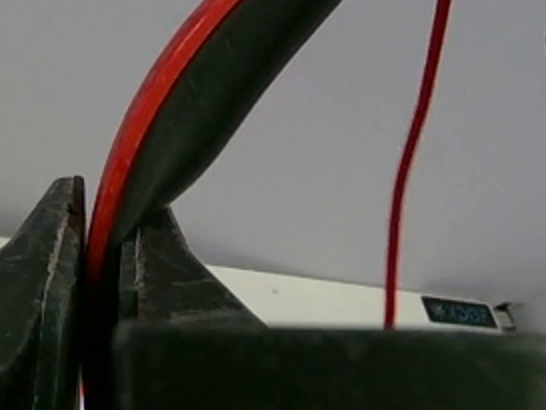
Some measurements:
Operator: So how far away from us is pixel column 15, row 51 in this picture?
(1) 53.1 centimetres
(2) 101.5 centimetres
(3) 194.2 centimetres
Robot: (1)
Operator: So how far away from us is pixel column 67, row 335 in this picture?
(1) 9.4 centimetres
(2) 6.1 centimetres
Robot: (1)
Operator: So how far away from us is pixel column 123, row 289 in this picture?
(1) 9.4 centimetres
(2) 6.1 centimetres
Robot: (1)
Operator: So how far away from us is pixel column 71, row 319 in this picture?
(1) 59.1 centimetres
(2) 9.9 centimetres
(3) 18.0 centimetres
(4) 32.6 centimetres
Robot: (2)
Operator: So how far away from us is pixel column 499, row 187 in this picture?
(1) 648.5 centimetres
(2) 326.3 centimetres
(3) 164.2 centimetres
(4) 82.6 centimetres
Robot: (4)
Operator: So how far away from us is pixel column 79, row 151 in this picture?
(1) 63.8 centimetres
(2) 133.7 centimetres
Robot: (1)
